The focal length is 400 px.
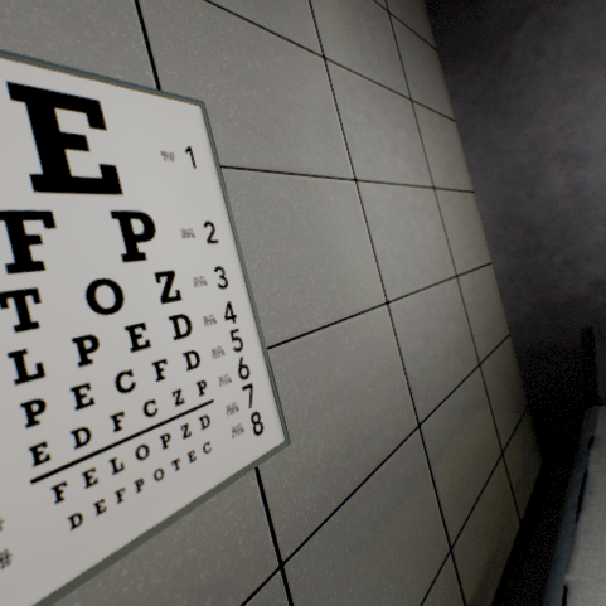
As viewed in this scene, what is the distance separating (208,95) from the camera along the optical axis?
3.43 ft

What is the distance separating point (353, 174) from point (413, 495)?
3.93ft

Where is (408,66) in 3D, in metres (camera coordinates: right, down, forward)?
(0.58, -1.32, 2.25)

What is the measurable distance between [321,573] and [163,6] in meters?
1.49

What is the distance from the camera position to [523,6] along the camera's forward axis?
7.89 ft

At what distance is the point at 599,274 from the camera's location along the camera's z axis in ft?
7.93

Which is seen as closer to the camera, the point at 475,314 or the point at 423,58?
the point at 475,314

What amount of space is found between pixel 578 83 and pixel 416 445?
87.4 inches

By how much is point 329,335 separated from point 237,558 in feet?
2.08

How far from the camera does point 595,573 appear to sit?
1.03m

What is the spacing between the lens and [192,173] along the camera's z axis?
37.2 inches

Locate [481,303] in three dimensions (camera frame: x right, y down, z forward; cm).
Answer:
(105, 0, 244)

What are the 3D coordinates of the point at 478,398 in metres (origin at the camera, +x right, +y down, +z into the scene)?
(0.88, 0.49, 2.10)

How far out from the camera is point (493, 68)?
255 centimetres

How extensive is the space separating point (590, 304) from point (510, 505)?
125cm

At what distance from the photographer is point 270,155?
119 cm

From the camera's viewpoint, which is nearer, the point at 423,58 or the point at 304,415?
the point at 304,415

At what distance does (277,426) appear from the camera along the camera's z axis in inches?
39.7

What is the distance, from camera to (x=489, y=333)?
2440 mm

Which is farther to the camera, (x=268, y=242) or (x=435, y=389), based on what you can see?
(x=435, y=389)

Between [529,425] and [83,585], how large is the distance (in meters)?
2.78

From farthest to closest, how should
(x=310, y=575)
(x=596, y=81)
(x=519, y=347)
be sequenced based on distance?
(x=519, y=347)
(x=596, y=81)
(x=310, y=575)

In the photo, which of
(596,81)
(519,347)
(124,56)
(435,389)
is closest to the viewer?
(124,56)
